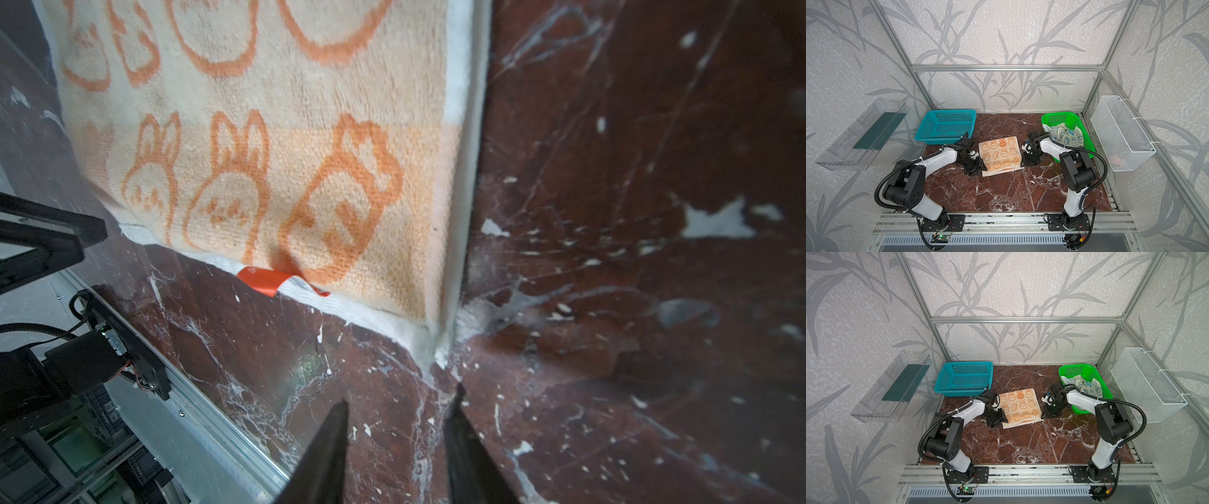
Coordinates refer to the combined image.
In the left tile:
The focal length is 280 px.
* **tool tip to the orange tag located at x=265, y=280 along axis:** 5.0cm
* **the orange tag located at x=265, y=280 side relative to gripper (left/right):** left
